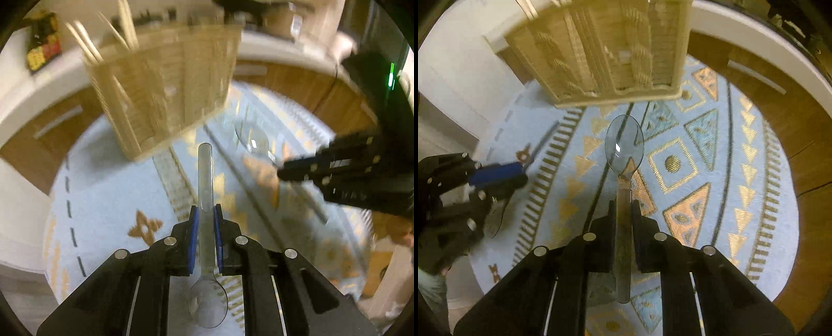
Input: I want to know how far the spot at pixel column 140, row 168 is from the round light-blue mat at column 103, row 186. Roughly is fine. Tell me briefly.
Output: Just about 0.06 meters.
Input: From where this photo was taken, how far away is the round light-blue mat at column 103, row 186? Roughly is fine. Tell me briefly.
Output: Roughly 0.18 meters.
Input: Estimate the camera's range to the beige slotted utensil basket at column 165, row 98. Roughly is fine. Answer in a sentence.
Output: I'd say 0.15 meters.
